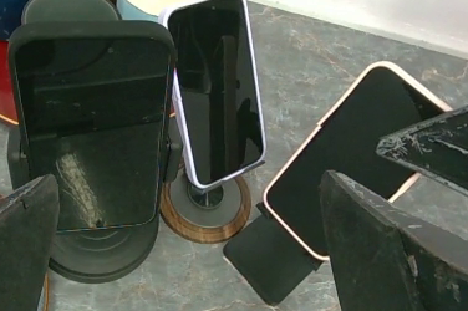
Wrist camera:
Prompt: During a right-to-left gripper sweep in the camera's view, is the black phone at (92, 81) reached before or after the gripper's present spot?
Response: After

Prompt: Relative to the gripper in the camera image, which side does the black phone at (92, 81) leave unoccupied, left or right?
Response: Right

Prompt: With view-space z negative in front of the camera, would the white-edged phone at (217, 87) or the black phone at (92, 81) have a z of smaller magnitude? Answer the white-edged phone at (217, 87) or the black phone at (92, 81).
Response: The black phone

